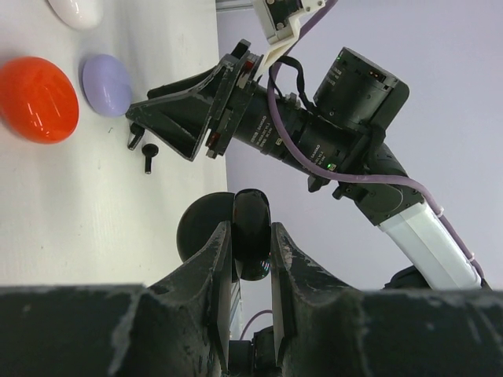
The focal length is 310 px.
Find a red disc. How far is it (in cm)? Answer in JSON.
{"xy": [39, 105], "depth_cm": 16.7}
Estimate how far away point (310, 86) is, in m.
0.791
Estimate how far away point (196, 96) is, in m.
0.263
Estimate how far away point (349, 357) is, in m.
0.033
